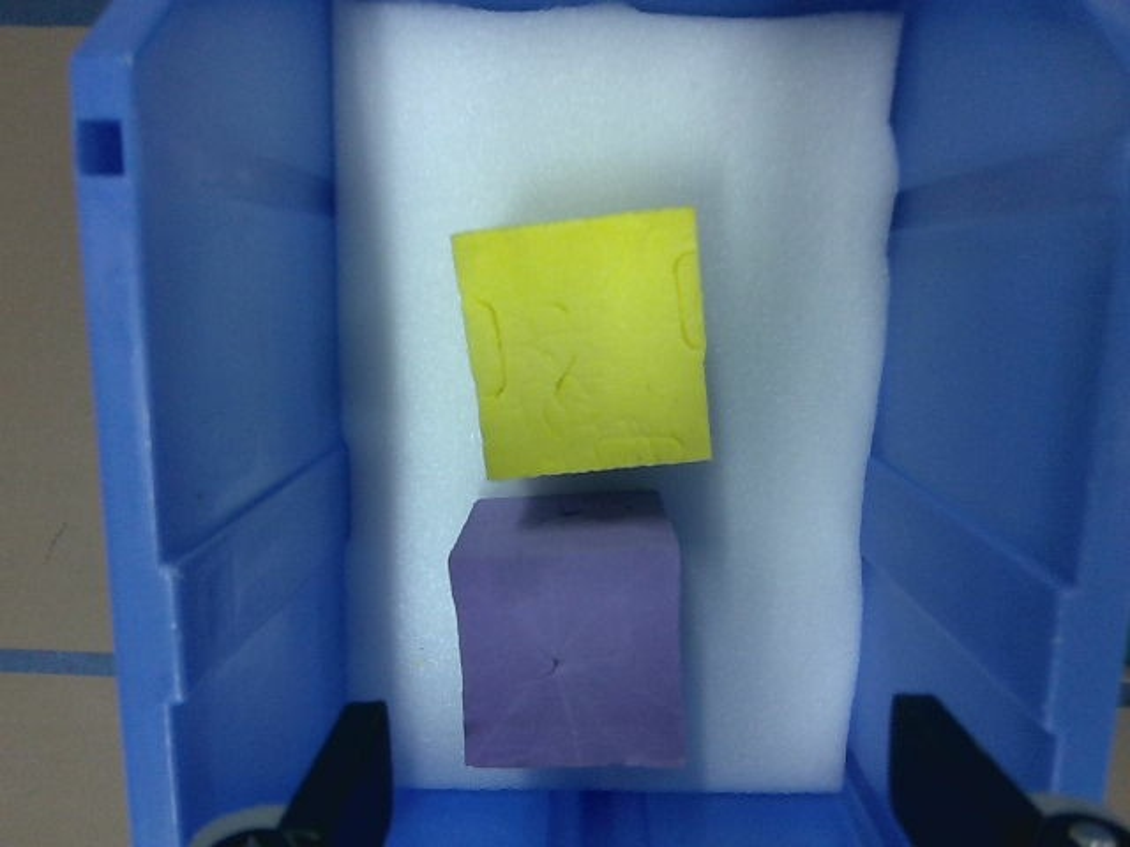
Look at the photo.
Input: Distance of the yellow block located at (x=583, y=341) from the lens?
Output: The camera is 20.1 centimetres from the yellow block located at (x=583, y=341).
Input: Width across the purple block located at (x=565, y=659), please.
Output: It's about 5.7 centimetres across.
Input: I need the width of the yellow block located at (x=583, y=341).
Output: That'd be about 5.8 centimetres.
Input: Length of the purple block located at (x=565, y=659) (longest side)?
Output: 8.1 centimetres or so.
